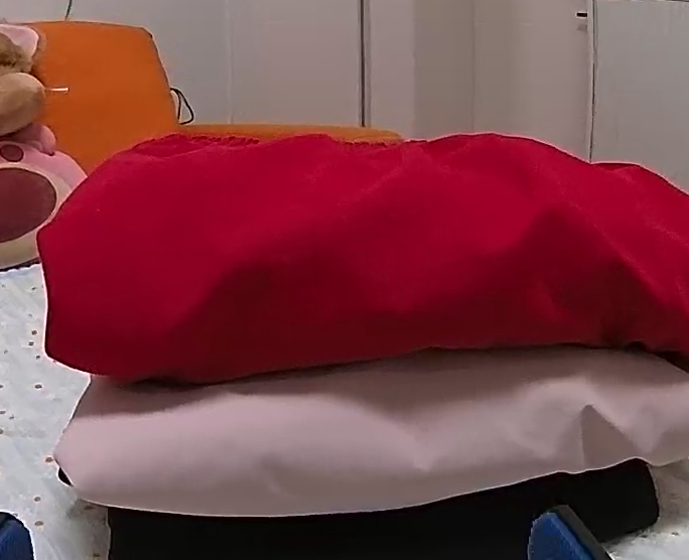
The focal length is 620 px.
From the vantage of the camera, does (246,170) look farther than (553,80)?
No

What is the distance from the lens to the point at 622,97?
1580 millimetres

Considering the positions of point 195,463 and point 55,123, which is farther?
point 55,123

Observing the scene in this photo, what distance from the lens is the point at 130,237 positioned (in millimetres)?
210

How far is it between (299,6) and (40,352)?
2.337 m

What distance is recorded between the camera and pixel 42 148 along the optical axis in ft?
2.828

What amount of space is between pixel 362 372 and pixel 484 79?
8.045 ft

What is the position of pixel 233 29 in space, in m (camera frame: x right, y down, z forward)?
(-0.308, -0.741, 1.696)

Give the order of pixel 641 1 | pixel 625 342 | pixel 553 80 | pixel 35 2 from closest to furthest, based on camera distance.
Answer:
pixel 625 342
pixel 35 2
pixel 641 1
pixel 553 80

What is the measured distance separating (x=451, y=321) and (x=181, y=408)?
0.327 feet

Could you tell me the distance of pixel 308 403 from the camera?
0.699 ft

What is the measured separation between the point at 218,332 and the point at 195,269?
0.074 ft

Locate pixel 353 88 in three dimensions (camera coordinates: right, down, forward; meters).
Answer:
(0.047, -0.783, 2.447)

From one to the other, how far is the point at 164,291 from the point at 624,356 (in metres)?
0.190

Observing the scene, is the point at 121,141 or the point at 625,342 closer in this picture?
the point at 625,342

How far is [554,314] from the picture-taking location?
22.5 cm

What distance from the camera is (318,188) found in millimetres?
224

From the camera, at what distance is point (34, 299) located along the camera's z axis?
1.788 ft

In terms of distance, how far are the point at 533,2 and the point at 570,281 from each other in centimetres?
232.9

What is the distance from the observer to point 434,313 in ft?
0.696

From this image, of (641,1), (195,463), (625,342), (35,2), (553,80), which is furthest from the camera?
(553,80)

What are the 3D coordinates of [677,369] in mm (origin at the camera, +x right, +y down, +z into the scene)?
(157, 37, 259)

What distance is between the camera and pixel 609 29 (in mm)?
1544
